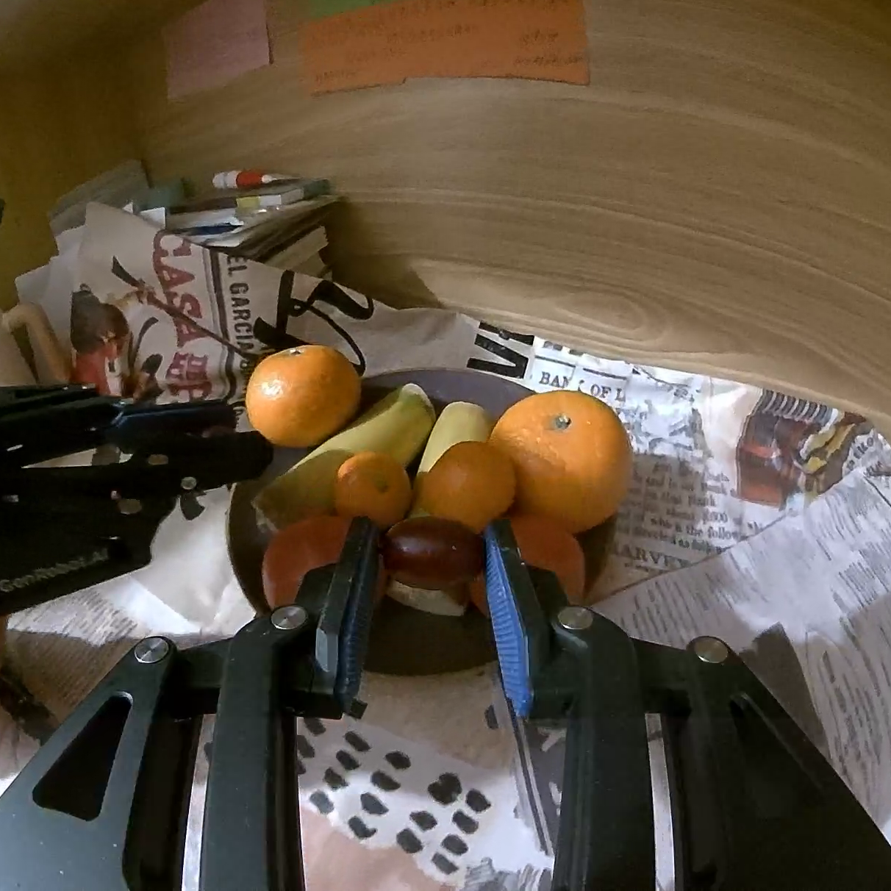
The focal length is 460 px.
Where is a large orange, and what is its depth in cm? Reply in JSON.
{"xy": [561, 462], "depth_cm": 17.2}
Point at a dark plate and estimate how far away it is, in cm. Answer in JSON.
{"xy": [598, 550], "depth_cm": 18.2}
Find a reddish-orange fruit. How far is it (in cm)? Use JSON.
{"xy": [303, 553], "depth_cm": 15.3}
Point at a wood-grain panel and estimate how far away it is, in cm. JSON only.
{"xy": [660, 230], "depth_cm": 22.4}
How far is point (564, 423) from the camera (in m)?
0.179
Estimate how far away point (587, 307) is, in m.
0.281
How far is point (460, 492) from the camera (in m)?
0.159
